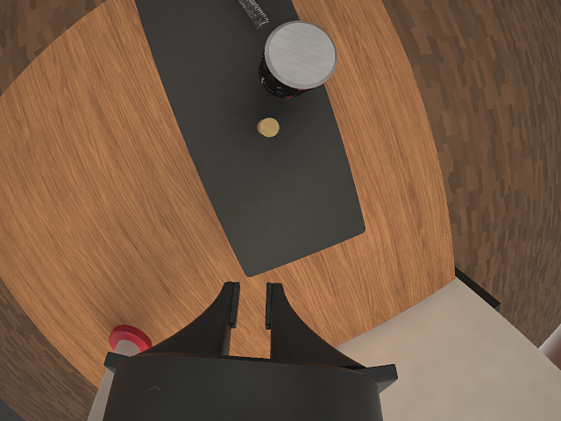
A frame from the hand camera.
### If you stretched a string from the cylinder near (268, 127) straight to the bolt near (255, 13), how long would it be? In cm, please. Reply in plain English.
Just about 16.1 cm.

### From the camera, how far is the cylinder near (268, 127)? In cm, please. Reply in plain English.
Estimated at 29.8 cm.

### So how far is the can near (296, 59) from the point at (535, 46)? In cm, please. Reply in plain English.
That's roughly 228.3 cm.

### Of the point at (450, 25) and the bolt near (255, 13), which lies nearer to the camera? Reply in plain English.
The bolt near (255, 13) is the nearer one.

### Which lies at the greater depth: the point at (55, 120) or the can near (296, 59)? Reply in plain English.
It would be the point at (55, 120).

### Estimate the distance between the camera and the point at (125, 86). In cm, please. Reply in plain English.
Somewhere near 30.9 cm.

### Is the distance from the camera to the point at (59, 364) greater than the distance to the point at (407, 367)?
yes

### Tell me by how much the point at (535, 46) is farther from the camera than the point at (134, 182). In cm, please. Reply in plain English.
Estimated 71.7 cm.

